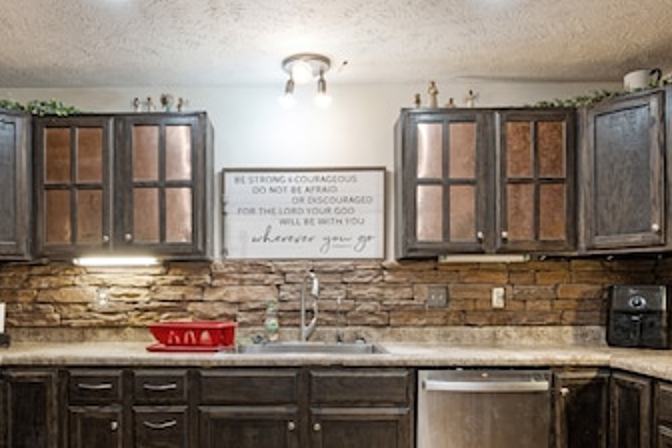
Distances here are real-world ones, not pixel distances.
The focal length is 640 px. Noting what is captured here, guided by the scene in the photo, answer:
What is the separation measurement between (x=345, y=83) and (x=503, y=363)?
1.84m

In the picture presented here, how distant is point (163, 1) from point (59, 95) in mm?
1418

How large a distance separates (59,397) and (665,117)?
3.22 meters

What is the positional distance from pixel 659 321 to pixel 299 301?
6.32ft

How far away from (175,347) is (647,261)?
278 centimetres

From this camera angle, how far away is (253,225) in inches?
149

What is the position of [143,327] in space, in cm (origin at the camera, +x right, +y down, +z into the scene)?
(-115, 62, 366)

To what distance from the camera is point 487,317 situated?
3.78m

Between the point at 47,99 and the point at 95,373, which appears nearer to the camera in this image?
the point at 95,373

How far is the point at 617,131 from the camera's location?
3.42m

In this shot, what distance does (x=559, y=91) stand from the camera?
156 inches

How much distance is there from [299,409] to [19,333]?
1.84 metres

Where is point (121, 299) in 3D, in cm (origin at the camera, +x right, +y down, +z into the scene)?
(-128, 45, 367)

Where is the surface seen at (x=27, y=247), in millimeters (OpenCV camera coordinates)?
(-1674, 128, 3335)

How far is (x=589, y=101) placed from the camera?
11.7ft

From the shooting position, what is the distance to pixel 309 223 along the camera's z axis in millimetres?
3800

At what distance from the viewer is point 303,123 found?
12.7 ft

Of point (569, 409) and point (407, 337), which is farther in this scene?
point (407, 337)

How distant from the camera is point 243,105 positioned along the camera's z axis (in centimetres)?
387

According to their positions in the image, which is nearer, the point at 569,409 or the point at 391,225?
the point at 569,409

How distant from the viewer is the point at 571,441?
3.04m
